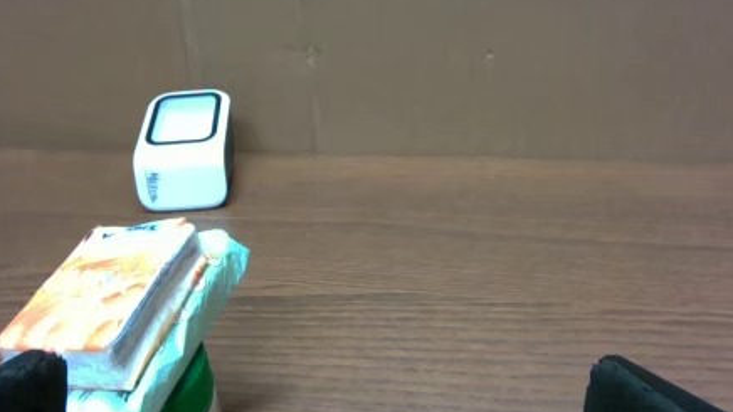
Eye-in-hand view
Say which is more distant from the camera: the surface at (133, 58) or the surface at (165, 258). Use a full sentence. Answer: Checking the surface at (133, 58) against the surface at (165, 258), the farther from the camera turns out to be the surface at (133, 58).
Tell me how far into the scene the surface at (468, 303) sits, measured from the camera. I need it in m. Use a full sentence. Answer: The camera sees the surface at (468, 303) at a depth of 0.395 m.
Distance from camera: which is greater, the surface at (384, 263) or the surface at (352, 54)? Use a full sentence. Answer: Of the surface at (384, 263) and the surface at (352, 54), the more remote from the camera is the surface at (352, 54).
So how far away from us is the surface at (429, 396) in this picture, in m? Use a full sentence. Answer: From the viewpoint of this photo, the surface at (429, 396) is 0.323 m away.
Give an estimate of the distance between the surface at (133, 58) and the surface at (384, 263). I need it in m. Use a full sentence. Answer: The Euclidean distance from the surface at (133, 58) to the surface at (384, 263) measures 0.412 m.
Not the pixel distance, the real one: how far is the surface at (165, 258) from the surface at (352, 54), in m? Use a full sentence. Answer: Going straight from the surface at (165, 258) to the surface at (352, 54) covers 0.414 m.
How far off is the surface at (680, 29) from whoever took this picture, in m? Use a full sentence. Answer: Relative to the camera, the surface at (680, 29) sits at a depth of 0.522 m.
